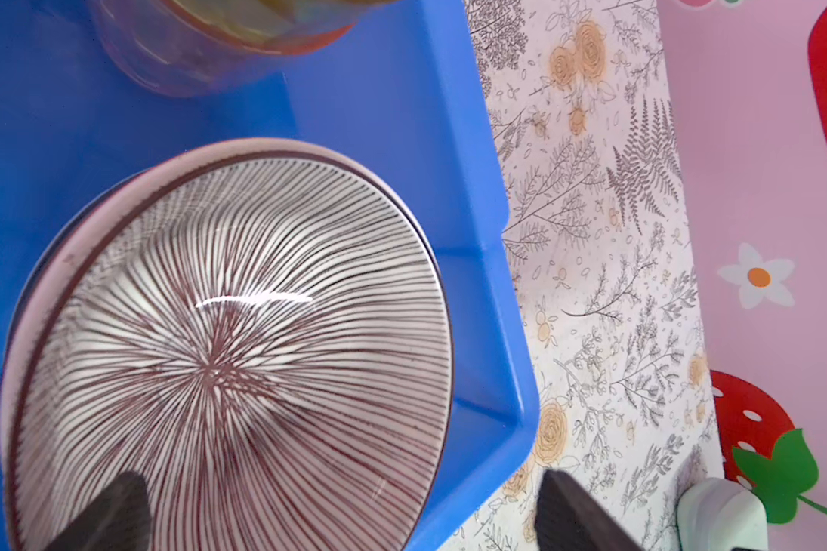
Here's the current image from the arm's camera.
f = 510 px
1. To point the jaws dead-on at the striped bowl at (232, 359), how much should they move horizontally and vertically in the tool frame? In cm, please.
The gripper should go 3 centimeters left and 2 centimeters down.
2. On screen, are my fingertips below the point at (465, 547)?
No.
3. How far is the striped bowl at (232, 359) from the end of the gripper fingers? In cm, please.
Looks like 7 centimeters.
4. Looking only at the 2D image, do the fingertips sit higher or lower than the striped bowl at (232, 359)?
The fingertips are lower in the 2D image.
